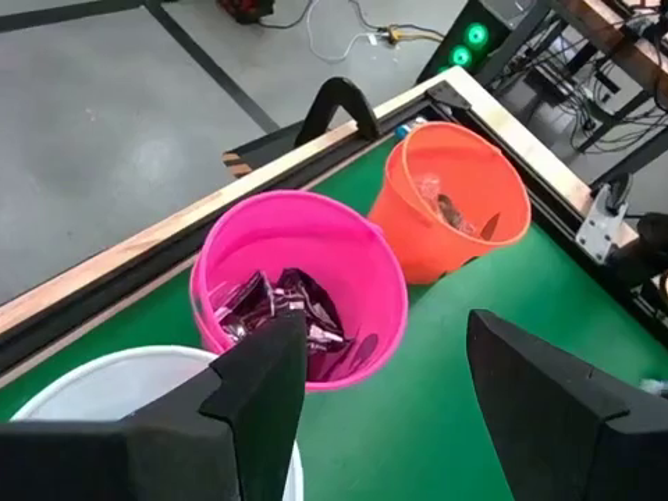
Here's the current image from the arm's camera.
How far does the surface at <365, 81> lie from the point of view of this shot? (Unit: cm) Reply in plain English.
Roughly 211 centimetres.
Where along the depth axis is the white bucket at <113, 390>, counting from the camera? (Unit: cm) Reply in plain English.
It's about 24 centimetres away.
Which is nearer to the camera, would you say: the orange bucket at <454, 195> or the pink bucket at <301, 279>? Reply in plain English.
The pink bucket, I think.
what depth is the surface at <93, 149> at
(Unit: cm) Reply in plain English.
140 centimetres from the camera.
